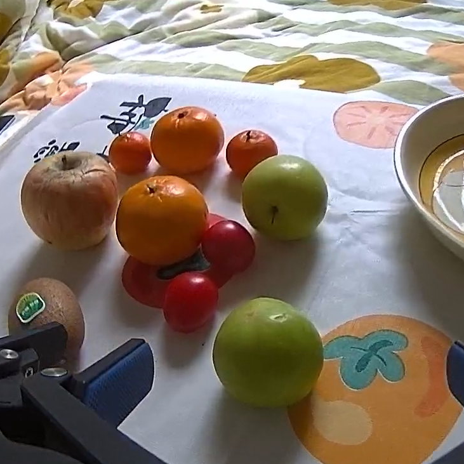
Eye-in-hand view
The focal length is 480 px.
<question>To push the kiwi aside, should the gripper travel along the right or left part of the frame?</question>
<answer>Left</answer>
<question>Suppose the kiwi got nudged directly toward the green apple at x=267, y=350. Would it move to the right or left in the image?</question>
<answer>Right</answer>
